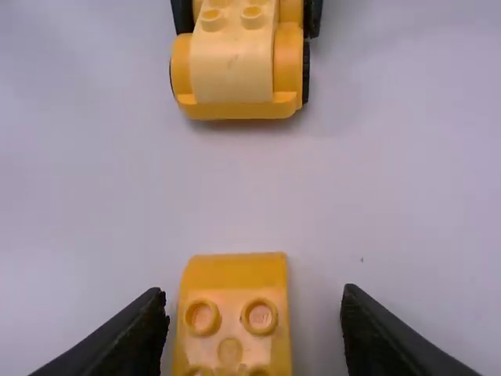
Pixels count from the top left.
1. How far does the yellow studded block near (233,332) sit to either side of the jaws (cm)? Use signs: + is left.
0.5
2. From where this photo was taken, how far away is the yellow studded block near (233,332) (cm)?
8.2
